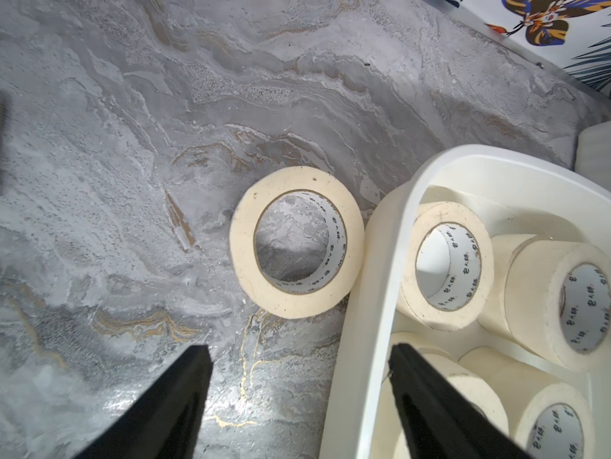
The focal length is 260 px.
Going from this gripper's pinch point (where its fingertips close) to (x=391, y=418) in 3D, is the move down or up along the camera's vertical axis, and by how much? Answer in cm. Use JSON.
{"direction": "down", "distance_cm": 8.7}

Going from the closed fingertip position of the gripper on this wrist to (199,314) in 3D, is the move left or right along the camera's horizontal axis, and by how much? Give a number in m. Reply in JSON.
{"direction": "left", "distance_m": 0.088}

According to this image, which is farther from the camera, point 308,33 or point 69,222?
point 308,33

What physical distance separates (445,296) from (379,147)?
6.48 inches

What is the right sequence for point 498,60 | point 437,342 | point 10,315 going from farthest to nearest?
point 498,60 > point 437,342 > point 10,315

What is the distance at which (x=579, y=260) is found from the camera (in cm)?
25.3

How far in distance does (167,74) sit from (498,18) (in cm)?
41.1

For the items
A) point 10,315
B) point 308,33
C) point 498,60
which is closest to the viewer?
point 10,315

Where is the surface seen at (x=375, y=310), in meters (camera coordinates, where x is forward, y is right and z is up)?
(0.179, 0.048, -0.051)

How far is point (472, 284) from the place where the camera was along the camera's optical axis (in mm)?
266

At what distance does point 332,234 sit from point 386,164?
3.76 inches

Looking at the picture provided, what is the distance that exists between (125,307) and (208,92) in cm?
17.9

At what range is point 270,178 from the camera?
19.9 cm

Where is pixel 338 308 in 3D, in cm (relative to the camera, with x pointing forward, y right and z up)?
(25.9, 3.2, -7.2)

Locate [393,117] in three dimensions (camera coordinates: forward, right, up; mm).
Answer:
(274, 96, 115)

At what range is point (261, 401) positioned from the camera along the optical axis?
237 millimetres

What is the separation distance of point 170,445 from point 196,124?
8.10 inches

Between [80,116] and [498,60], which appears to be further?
[498,60]

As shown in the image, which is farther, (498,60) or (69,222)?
(498,60)

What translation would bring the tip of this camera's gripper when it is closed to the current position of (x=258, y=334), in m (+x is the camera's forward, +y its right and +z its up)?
(0.137, -0.041, -0.042)

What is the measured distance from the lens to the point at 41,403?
0.189m

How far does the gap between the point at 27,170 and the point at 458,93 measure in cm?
41.9

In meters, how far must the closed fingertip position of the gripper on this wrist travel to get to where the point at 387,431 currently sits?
0.153

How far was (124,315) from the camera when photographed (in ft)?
0.666

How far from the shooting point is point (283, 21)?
0.775 feet

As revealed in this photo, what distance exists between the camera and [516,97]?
0.333m

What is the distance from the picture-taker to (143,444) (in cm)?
6.3
